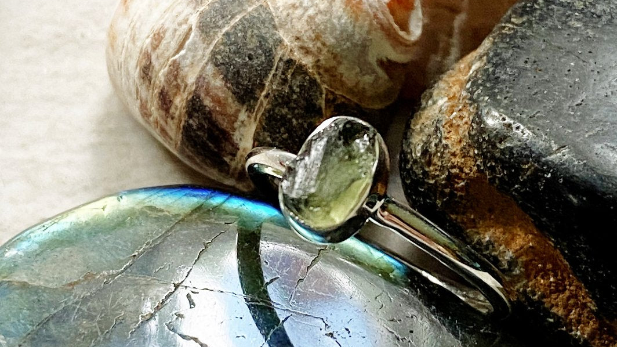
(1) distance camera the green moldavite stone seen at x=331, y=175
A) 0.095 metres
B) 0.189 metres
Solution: A)
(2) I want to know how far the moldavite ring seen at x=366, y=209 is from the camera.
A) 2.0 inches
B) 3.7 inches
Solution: B)
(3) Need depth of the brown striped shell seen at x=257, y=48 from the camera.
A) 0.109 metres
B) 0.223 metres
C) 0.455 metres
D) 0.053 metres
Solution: A)
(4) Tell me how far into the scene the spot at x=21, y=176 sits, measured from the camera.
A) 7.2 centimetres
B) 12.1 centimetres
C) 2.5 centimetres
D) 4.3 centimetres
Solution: B)
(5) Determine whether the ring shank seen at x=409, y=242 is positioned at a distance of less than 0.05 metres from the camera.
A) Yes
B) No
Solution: B)
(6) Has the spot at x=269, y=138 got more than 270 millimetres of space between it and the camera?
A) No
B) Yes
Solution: A)
